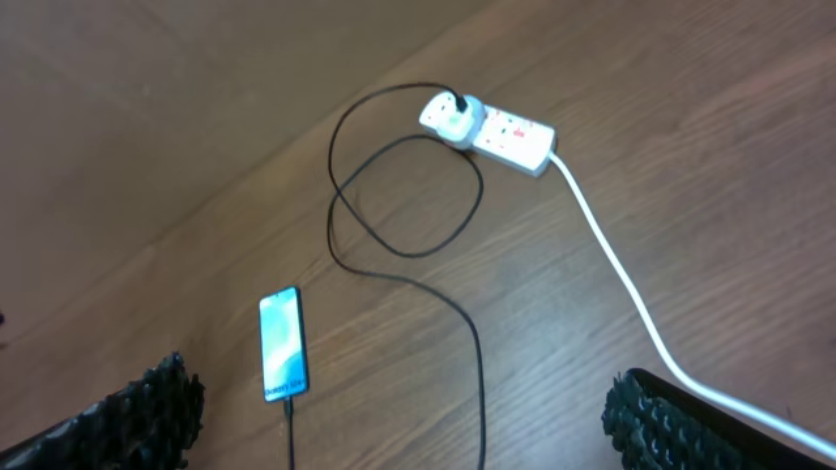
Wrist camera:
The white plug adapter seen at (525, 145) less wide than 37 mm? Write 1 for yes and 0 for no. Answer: 0
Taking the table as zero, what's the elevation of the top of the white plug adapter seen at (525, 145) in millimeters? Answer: 57
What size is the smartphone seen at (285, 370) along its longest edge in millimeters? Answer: 157
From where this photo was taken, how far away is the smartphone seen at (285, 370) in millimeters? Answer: 610
